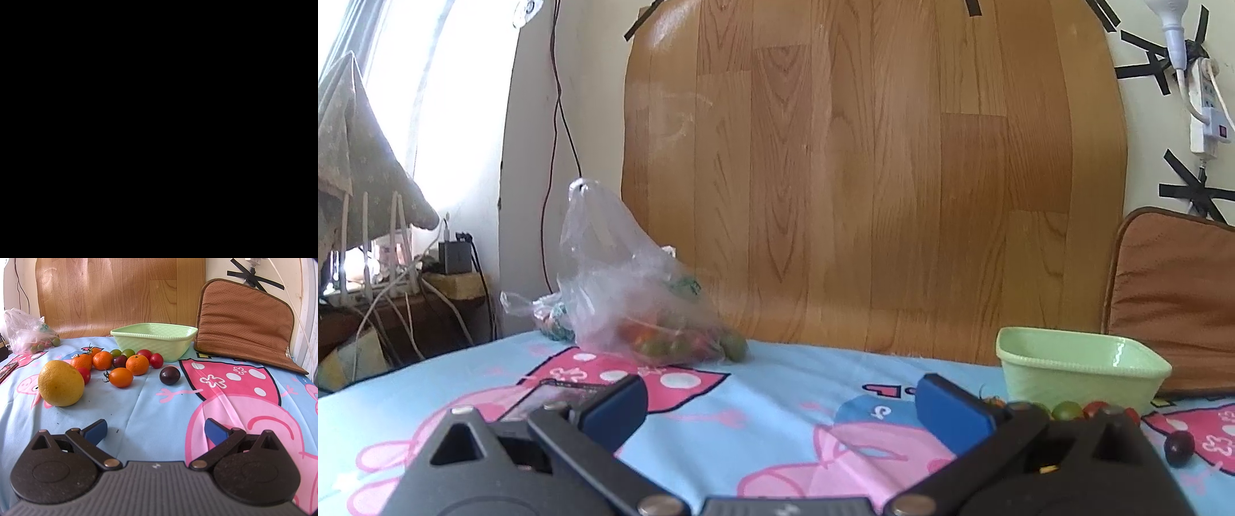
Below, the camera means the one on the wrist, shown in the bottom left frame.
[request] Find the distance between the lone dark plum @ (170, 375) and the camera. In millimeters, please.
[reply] Looks like 212 mm.
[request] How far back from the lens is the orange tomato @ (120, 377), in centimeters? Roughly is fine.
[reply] I'd estimate 20 cm.
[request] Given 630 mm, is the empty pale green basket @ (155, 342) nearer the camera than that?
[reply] Yes
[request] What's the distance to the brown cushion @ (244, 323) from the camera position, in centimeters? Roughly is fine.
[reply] 40 cm, roughly.
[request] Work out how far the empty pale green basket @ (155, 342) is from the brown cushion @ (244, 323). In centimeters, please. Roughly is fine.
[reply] ~35 cm
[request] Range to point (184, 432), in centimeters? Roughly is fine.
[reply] I'd say 15 cm.
